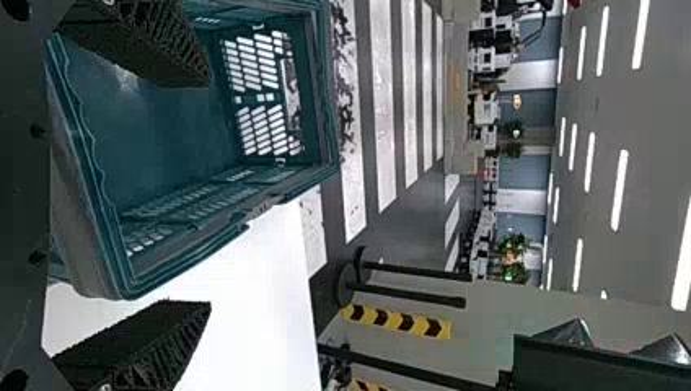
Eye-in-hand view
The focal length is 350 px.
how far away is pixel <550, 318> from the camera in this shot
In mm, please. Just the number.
2451
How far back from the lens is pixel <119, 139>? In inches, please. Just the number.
13.6
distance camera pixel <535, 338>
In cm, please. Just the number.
158.3
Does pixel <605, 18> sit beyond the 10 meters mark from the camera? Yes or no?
no
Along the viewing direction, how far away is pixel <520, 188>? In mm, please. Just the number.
13690
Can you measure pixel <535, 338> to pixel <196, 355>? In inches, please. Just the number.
62.9
